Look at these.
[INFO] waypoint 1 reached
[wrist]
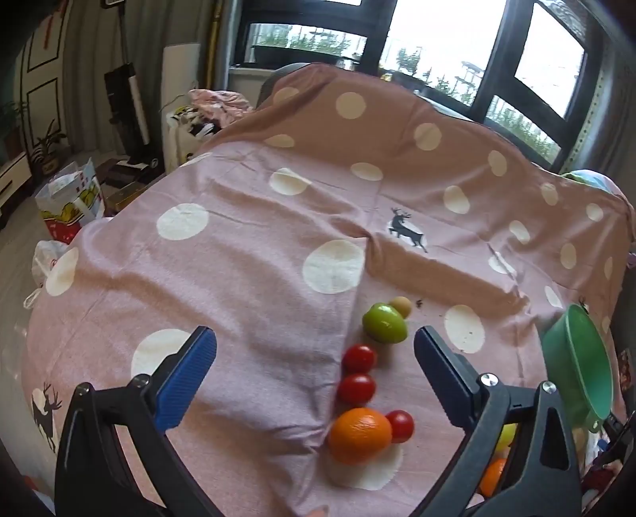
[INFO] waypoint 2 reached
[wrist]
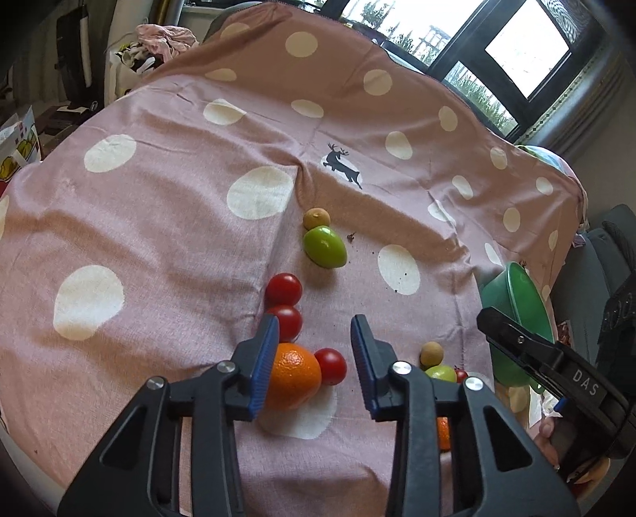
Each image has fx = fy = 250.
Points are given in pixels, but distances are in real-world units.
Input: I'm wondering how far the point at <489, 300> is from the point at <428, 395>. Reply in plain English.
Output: The 3D distance between the point at <428, 395> and the point at <489, 300> comes to 300 mm.
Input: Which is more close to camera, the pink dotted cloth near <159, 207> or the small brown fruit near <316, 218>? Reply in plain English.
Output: From the camera's viewpoint, the closer of the pink dotted cloth near <159, 207> and the small brown fruit near <316, 218> is the pink dotted cloth.
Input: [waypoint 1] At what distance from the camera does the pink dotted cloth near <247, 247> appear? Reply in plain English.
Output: The distance from the camera to the pink dotted cloth near <247, 247> is 224 mm.
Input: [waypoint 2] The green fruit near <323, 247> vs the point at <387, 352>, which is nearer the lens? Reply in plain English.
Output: Between the green fruit near <323, 247> and the point at <387, 352>, the one that comes first in depth is the point at <387, 352>.
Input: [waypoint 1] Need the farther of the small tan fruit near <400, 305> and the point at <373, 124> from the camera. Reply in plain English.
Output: Of the small tan fruit near <400, 305> and the point at <373, 124>, the more remote from the camera is the point at <373, 124>.
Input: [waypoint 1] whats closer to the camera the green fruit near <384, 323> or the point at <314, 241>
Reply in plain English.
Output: Of the point at <314, 241> and the green fruit near <384, 323>, the one nearer the lens is the green fruit near <384, 323>.
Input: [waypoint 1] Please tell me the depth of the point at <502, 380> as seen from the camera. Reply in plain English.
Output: Along the camera's viewing axis, the point at <502, 380> is 172 mm out.
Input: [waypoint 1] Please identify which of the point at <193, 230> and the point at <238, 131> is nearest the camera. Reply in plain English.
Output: Of the point at <238, 131> and the point at <193, 230>, the one nearer the lens is the point at <193, 230>.
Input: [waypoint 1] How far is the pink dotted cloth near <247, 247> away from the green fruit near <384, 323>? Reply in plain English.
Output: Measured point to point, the pink dotted cloth near <247, 247> and the green fruit near <384, 323> are 141 mm apart.
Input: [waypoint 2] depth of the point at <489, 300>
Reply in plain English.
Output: Along the camera's viewing axis, the point at <489, 300> is 280 mm out.
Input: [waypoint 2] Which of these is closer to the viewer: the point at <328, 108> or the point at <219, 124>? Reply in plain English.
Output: Out of the point at <328, 108> and the point at <219, 124>, closest to the camera is the point at <219, 124>.
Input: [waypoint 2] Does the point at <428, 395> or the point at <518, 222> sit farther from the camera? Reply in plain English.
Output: Comparing the point at <518, 222> and the point at <428, 395>, the more distant object is the point at <518, 222>.
